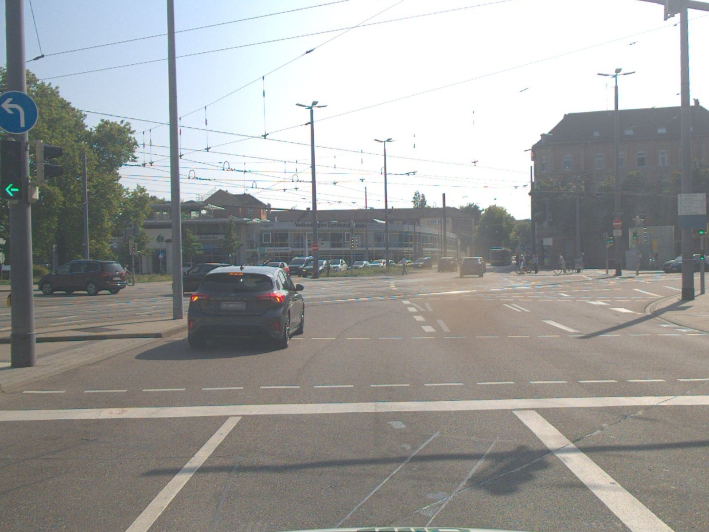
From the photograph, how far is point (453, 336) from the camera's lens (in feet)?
50.0

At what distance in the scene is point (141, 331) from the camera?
1480 centimetres

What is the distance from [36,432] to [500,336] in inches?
407

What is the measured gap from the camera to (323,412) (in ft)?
24.0

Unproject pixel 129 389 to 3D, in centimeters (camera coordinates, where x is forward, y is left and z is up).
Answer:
(874, 272, -143)

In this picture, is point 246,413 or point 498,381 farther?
point 498,381

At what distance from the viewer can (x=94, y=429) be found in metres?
6.73

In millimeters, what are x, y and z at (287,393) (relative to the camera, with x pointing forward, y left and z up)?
(8518, 793, -1441)

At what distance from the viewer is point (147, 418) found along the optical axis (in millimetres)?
7106

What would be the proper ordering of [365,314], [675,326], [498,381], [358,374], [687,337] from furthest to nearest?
[365,314] > [675,326] > [687,337] > [358,374] > [498,381]

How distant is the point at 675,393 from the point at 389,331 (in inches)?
335

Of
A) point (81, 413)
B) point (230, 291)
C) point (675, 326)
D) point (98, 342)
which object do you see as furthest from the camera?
point (675, 326)

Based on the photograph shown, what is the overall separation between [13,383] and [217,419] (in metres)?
3.51

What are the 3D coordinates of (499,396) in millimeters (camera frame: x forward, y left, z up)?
(8252, -1675, -1435)

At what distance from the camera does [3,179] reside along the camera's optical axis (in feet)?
212

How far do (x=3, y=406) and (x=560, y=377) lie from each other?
676 centimetres

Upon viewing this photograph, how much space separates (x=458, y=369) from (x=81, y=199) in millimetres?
65693

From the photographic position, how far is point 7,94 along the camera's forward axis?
10.5 meters

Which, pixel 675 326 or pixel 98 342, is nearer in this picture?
pixel 98 342

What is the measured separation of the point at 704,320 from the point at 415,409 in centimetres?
1372

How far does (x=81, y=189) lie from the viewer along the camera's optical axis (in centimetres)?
6993

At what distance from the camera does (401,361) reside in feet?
37.0

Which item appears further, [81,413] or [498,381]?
[498,381]
